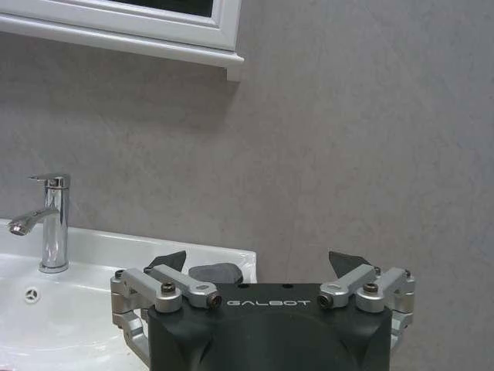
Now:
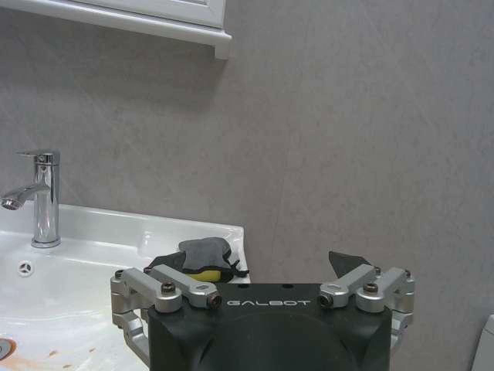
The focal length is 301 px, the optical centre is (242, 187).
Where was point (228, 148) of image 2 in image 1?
[240, 170]
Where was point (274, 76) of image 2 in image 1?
[287, 97]
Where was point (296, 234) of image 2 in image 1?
[310, 259]
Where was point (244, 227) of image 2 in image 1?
[256, 252]
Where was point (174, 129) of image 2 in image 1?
[186, 151]
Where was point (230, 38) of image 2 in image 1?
[242, 60]
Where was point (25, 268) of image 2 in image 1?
[32, 295]
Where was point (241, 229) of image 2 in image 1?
[253, 254]
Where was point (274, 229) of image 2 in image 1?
[288, 254]
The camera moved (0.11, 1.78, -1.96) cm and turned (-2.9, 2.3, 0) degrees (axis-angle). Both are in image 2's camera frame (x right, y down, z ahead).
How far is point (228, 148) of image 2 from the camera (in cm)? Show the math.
Match in image 1: (240, 170)
Lens distortion: small
With the camera's turn undone = (240, 170) rotated by (2.9, -2.3, 0) degrees = (228, 155)
Disparity in y = 155 - 148 = 7 px, too small to triangulate
Estimated depth ≈ 67.4 cm
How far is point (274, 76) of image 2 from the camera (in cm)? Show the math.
Match in image 1: (287, 97)
Lens distortion: small
With the camera's turn undone = (287, 97) rotated by (2.9, -2.3, 0) degrees = (275, 81)
Disparity in y = 81 - 76 = 5 px, too small to triangulate
Estimated depth ≈ 65.9 cm
